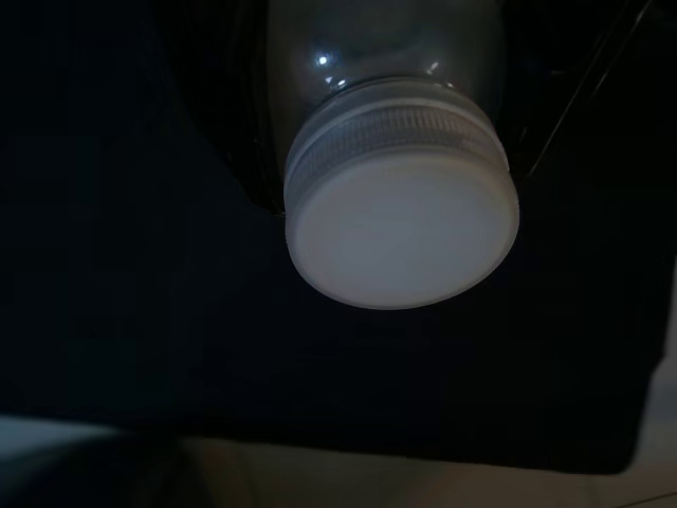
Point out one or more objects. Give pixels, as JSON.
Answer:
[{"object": "clear bottle", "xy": [397, 159]}]

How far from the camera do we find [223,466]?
2.509 ft
